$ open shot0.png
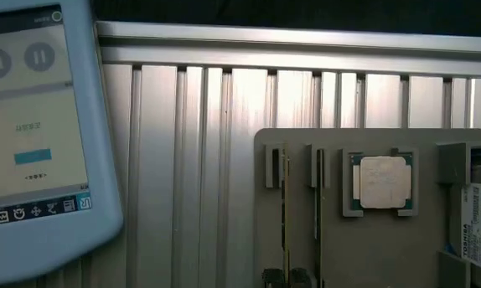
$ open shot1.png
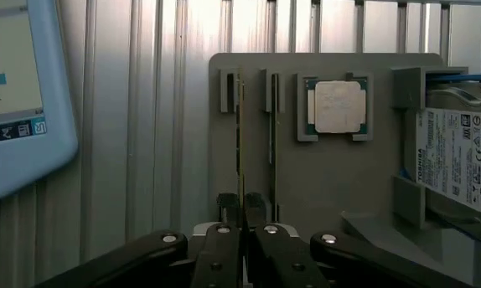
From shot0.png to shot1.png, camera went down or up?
Down.
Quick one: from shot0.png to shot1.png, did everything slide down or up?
Up.
